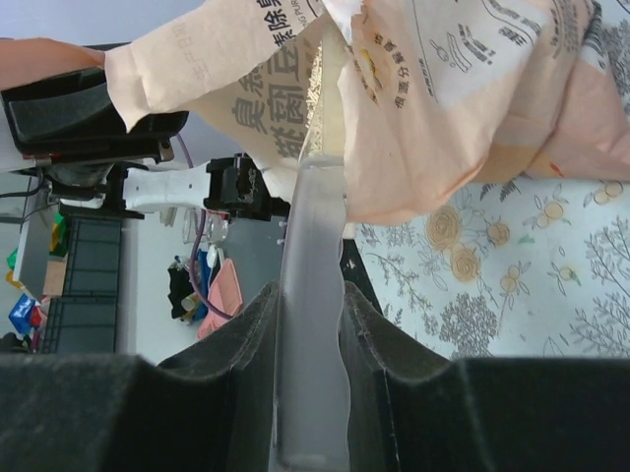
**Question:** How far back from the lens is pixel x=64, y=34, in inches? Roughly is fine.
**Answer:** 24in

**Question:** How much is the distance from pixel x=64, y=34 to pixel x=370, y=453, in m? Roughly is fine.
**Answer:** 0.79m

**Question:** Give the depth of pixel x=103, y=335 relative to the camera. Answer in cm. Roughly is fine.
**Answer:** 220cm

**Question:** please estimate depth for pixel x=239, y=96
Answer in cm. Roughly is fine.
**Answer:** 21cm

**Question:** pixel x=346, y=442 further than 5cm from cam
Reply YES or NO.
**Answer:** YES

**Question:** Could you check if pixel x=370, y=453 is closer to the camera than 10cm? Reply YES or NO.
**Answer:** YES

